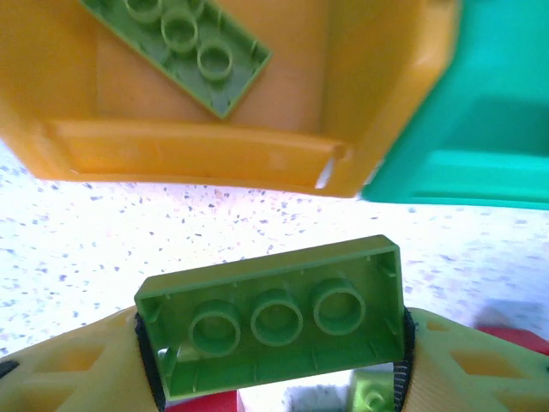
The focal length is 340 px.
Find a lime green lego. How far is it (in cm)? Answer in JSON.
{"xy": [315, 311], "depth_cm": 7.9}
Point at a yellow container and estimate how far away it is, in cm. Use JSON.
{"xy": [352, 76], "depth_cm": 11.9}
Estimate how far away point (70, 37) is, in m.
0.123
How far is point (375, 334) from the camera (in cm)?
8.4
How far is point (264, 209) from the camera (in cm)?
16.0
